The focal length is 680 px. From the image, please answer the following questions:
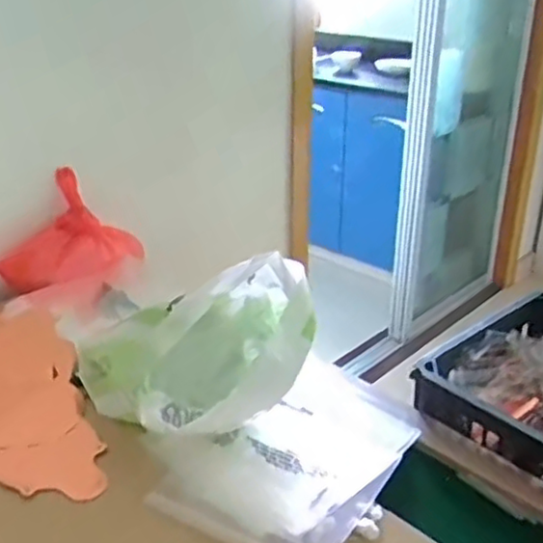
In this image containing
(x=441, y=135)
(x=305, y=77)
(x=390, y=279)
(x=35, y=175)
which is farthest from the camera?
(x=390, y=279)

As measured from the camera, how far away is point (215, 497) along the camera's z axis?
69.7 cm

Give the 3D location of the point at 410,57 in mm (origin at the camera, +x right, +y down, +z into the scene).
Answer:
(464, -715, 2280)

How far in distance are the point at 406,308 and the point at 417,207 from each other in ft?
1.405

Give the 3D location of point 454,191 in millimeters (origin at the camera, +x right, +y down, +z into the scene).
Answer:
(674, -295, 2516)

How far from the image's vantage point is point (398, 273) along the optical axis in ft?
8.657

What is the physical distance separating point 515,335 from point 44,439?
25.41 inches

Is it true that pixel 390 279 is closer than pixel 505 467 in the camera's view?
No

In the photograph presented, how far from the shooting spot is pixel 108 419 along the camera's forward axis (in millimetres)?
816

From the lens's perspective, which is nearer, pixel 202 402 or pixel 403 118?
pixel 202 402

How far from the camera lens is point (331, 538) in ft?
2.120

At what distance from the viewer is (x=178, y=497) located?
70.4 centimetres

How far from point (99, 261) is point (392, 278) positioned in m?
1.751

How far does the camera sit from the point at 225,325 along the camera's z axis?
0.939 m

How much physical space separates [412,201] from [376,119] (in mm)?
393

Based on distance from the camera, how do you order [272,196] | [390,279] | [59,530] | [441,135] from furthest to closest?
[390,279] → [441,135] → [272,196] → [59,530]

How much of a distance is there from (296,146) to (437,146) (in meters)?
0.950

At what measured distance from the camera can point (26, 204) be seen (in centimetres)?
107.3

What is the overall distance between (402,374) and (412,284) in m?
1.812

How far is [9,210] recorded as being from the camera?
1.052m

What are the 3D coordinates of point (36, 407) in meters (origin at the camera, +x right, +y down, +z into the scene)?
(-0.287, 0.166, 0.830)

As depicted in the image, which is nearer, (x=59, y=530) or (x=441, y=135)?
(x=59, y=530)

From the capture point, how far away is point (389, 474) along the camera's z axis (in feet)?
2.416
